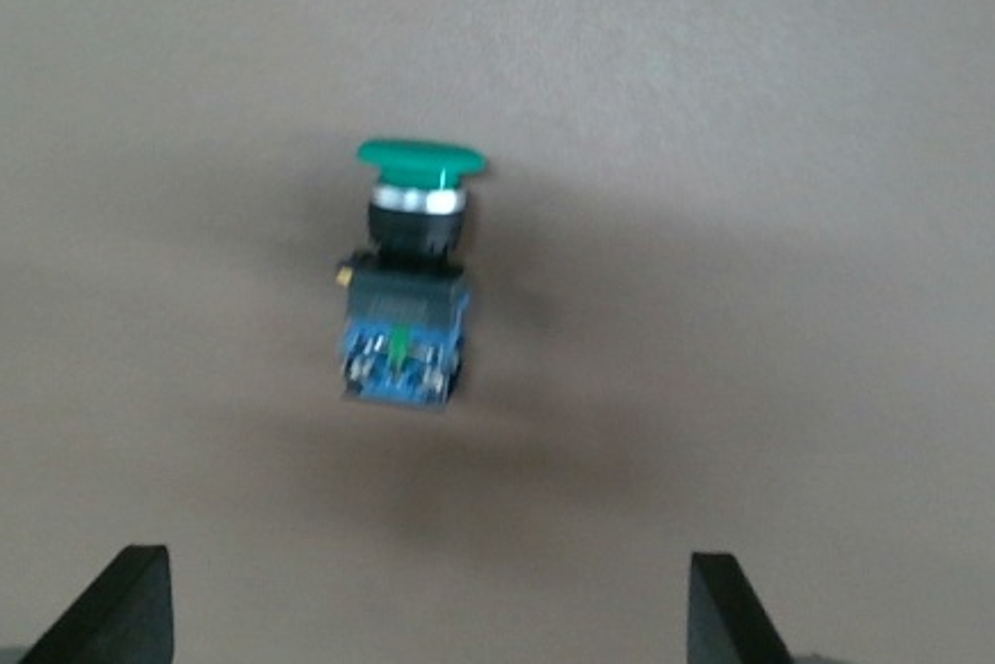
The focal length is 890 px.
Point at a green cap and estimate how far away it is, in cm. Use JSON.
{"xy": [411, 163], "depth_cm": 25.8}
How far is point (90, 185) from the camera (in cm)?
29.2
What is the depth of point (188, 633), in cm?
30.9
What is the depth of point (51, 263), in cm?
29.6
